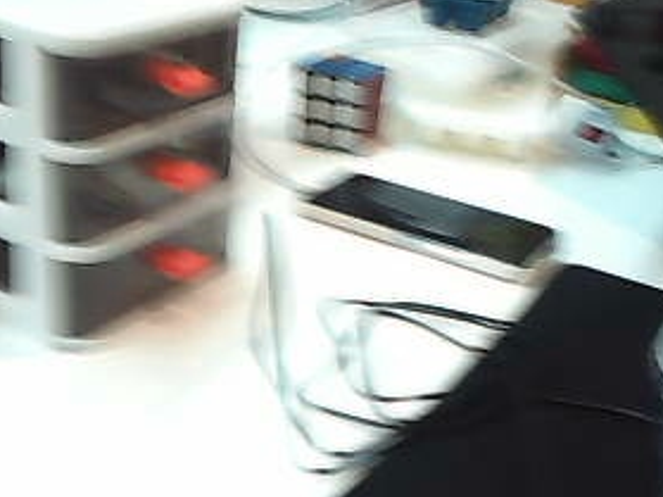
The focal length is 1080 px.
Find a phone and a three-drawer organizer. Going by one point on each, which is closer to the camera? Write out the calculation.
Phone: at (507, 248), depth ≈ 66.5 cm
Three-drawer organizer: at (32, 89), depth ≈ 47.2 cm
Depths: 47.2 < 66.5
Answer: three-drawer organizer
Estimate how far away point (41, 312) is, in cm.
51.9
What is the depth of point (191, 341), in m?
0.544
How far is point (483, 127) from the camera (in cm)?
81.5
